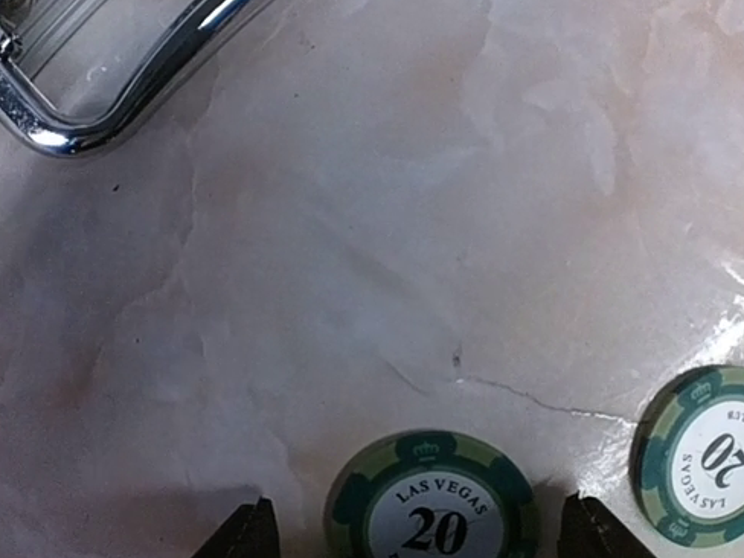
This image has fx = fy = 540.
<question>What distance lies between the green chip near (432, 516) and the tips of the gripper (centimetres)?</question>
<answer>0.4 centimetres</answer>
